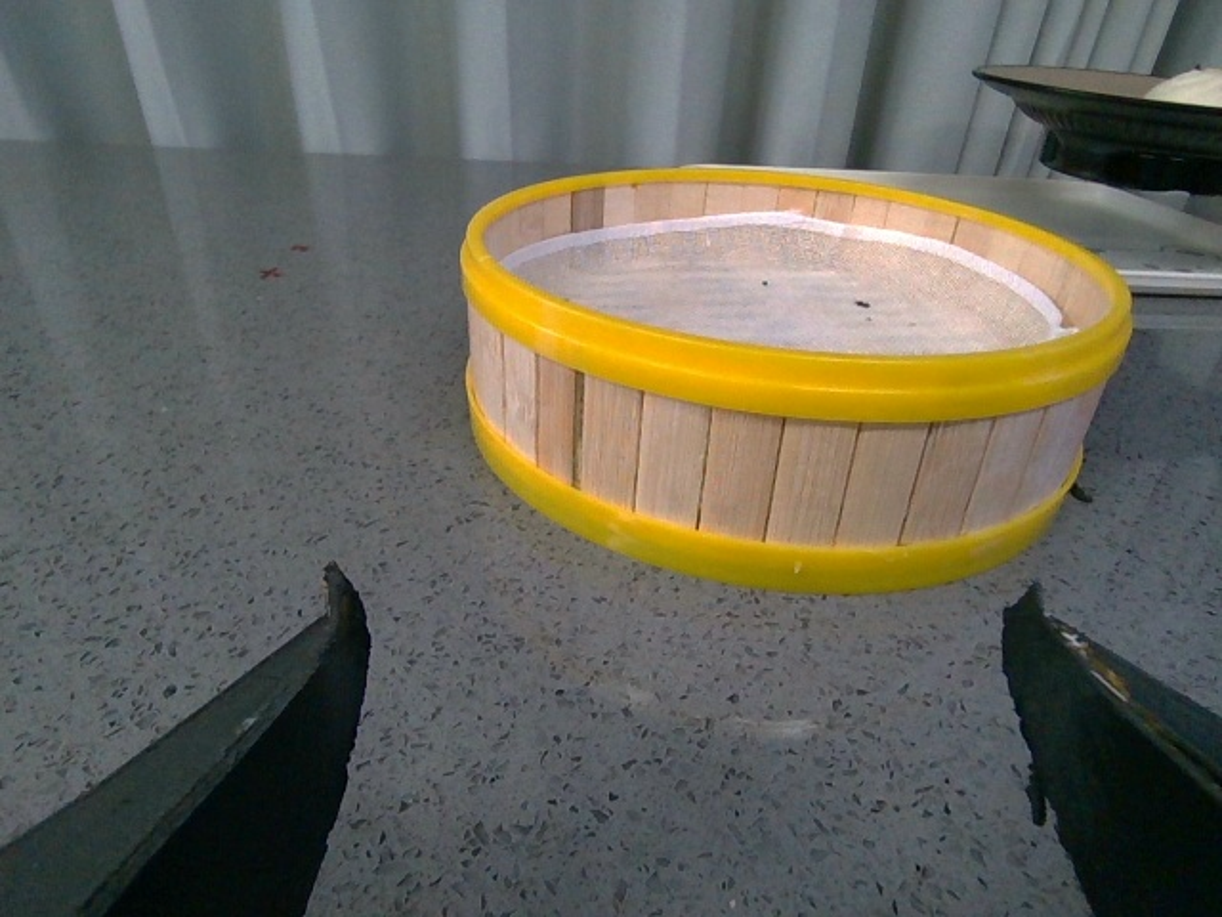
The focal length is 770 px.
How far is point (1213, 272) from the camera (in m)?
0.469
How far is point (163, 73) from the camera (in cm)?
64.9
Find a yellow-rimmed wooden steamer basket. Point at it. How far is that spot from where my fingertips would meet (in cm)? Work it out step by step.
Where the fingertips would meet: at (677, 630), depth ~ 10.2 cm
Yellow-rimmed wooden steamer basket: at (745, 463), depth ~ 18.5 cm
Ahead = object depth - fingertip depth = 18.5 - 10.2 = 8.3 cm
Right of the fingertips ~ 2.4 cm
Down from the fingertips ~ -2.3 cm
Straight-line distance = sqrt(ahead**2 + right**2 + down**2) = sqrt(8.3**2 + 2.4**2 + (-2.3)**2) = 8.9 cm
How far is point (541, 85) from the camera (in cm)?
68.5
